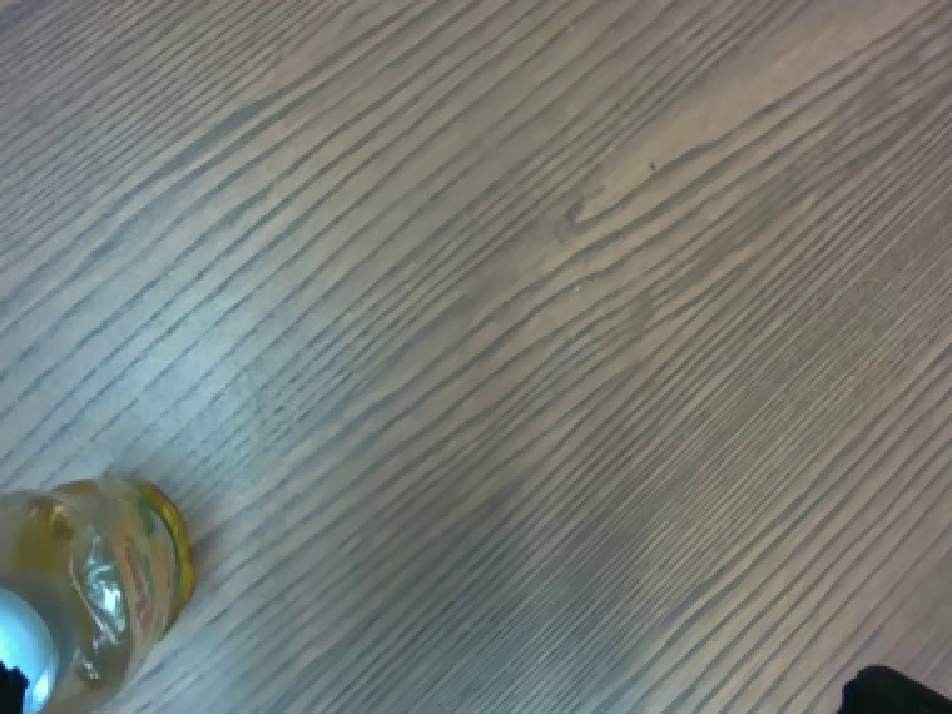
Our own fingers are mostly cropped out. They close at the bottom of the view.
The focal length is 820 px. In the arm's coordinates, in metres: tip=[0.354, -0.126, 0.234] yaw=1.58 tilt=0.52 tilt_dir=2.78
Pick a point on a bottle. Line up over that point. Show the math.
Bottle: pixel (46, 605)
Spot straight below the gripper: (330, 523)
Offset right in the picture ≈ -0.067 m
Offset up in the picture ≈ -0.003 m
Picture right, in the arm's axes = (cos(yaw), sin(yaw)) = (cos(1.58), sin(1.58)) = (-0.009, 1.000)
Picture up, in the arm's axes = (-sin(yaw), cos(yaw)) = (-1.000, -0.009)
Move = offset right * picture right + offset up * picture up = -0.067 * (-0.009, 1.000) + (-0.003) * (-1.000, -0.009) = (0.004, -0.067) m
Target = tip + move = (0.354, -0.126) + (0.004, -0.067) = (0.358, -0.193) m
Length of the move = sqrt(0.004^2 + (-0.067)^2) = 0.067 m
Already lined up (within 0.02 m)? 0.067 >= 0.02, so no
